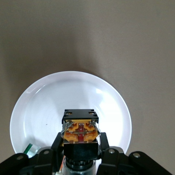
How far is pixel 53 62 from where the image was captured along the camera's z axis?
0.218 meters

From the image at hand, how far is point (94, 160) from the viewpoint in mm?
131

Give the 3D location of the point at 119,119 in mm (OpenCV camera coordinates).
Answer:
(51, 51, 225)

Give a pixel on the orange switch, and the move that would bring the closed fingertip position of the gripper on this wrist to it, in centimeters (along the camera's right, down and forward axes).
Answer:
[80, 128], offset (0.0, -2.2, -3.0)

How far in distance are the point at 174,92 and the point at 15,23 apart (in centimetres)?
27.2

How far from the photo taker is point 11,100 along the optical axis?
22.4cm

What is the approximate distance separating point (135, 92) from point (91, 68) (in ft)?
0.270

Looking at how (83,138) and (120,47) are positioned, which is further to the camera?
(120,47)

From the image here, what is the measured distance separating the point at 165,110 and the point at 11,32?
0.900 feet

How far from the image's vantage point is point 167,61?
22.3 centimetres

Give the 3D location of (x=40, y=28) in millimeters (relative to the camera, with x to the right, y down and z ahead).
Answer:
(-70, -88, 211)

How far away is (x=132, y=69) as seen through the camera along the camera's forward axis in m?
0.224

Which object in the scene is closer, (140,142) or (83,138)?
(83,138)

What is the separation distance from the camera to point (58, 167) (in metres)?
0.125

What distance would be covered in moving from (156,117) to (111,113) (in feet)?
0.263

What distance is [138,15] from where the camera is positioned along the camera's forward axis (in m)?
0.213

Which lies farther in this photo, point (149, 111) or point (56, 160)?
point (149, 111)

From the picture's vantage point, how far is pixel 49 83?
213 mm
